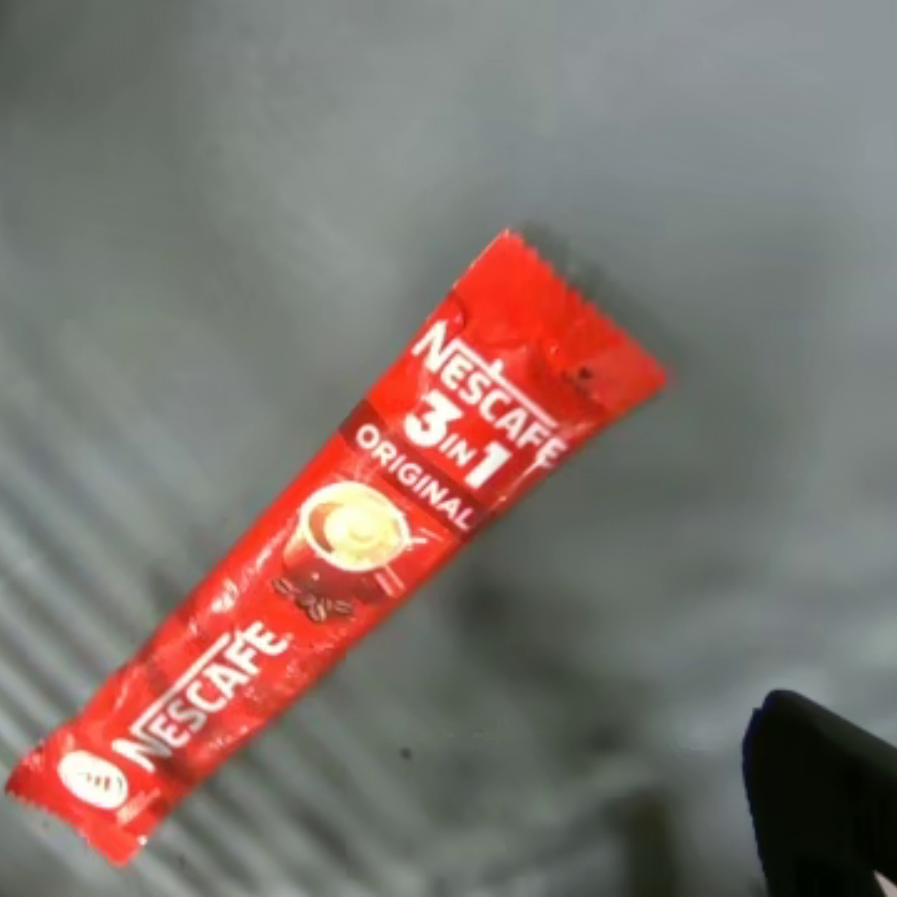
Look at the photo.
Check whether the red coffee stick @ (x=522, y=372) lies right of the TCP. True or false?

true

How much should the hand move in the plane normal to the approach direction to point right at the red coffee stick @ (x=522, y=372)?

right by 0.029 metres, then up by 0.026 metres

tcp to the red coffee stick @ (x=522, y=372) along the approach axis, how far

~0.052 metres

